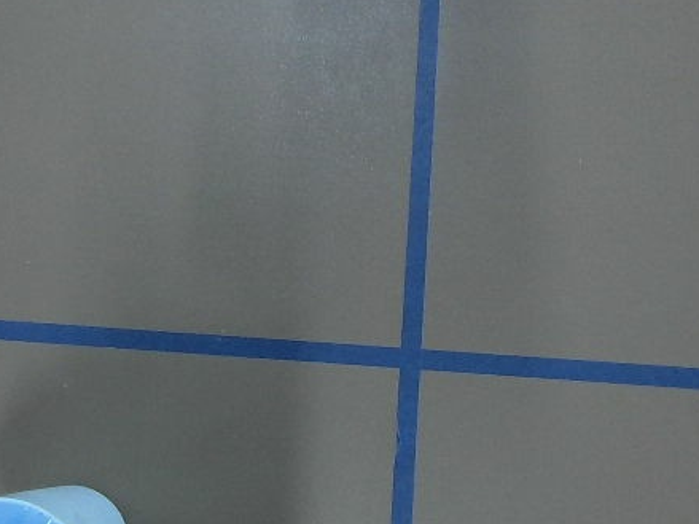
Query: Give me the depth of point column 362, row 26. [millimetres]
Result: About 376 mm
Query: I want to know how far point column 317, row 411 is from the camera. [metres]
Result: About 0.358 m
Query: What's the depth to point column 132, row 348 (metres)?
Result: About 0.358 m
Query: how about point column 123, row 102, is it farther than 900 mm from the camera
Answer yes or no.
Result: No
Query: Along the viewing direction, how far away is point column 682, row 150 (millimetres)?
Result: About 373 mm
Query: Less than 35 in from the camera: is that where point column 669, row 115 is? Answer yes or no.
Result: Yes
